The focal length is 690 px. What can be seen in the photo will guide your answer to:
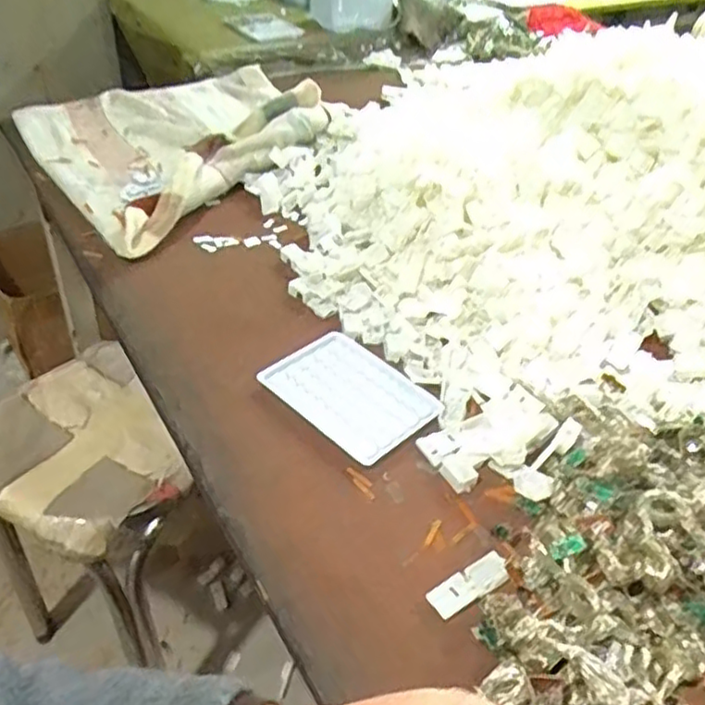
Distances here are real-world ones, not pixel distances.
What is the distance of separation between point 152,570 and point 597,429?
38.80 inches

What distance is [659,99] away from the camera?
768mm

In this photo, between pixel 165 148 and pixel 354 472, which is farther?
pixel 165 148

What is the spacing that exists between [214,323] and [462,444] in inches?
10.55

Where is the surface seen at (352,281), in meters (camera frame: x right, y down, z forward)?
(0.000, -0.070, 0.677)

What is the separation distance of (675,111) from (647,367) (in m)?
0.340

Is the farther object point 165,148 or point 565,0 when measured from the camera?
point 565,0

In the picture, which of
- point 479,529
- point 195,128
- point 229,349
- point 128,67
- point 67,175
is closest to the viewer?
point 479,529

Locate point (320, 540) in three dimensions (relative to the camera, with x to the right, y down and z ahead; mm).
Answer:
(-22, 130, 475)

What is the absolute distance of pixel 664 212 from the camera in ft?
2.285

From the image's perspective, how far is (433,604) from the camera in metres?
0.429

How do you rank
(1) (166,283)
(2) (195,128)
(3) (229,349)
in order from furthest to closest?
(2) (195,128)
(1) (166,283)
(3) (229,349)

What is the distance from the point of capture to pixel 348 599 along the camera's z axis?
0.437 metres

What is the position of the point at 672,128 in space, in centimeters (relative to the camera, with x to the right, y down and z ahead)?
(34.8, -24.4, 74.7)

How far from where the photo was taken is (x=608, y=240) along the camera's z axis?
2.232 ft

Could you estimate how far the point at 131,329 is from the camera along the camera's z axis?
63.9 cm

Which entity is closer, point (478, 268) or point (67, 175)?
point (478, 268)

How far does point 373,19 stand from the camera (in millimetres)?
1229

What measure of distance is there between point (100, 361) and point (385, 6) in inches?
32.04

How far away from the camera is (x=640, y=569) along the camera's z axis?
15.98 inches

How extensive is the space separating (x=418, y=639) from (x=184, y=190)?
540 millimetres

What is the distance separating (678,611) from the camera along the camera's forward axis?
401 millimetres
